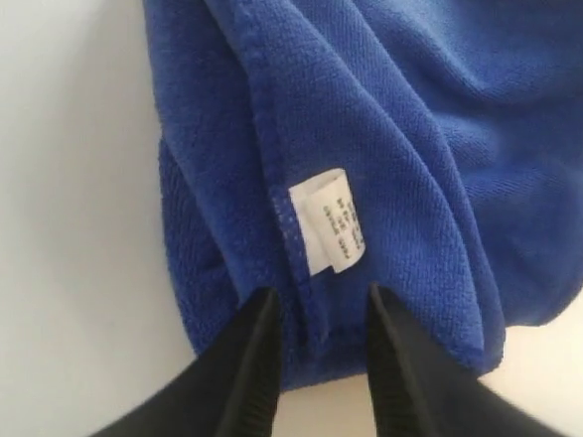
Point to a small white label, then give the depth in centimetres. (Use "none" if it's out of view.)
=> (333, 219), 13.3 centimetres
